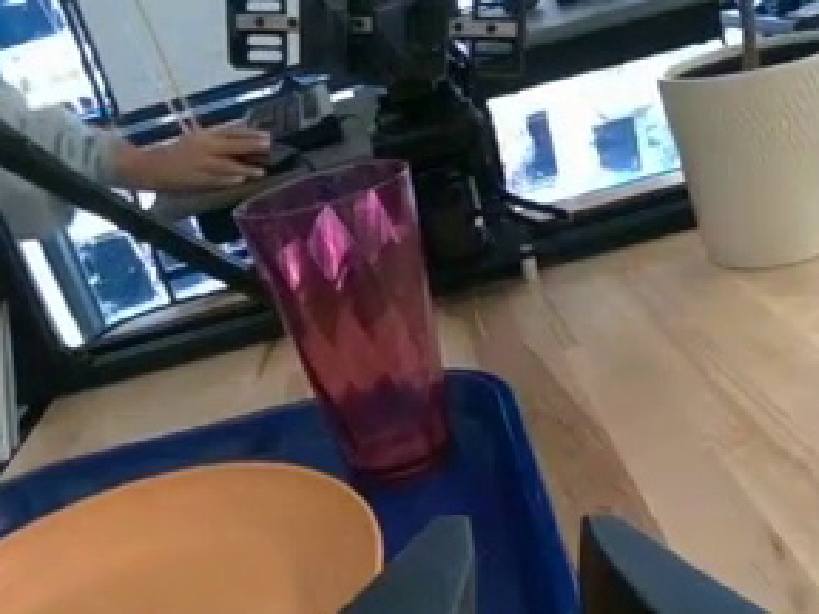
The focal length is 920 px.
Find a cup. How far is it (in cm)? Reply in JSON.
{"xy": [331, 225], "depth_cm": 43.6}
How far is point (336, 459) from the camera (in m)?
0.55
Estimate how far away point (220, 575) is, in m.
0.46
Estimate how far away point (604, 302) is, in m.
0.68
